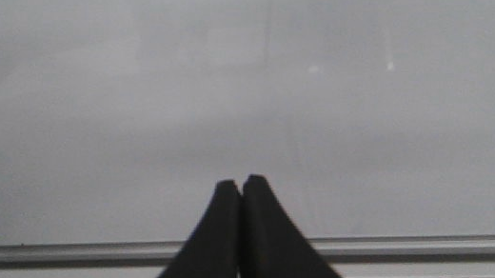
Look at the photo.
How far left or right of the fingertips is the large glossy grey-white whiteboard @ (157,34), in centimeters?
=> left 4.4 centimeters
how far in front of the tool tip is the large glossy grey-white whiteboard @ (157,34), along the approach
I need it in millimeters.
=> approx. 142 millimeters
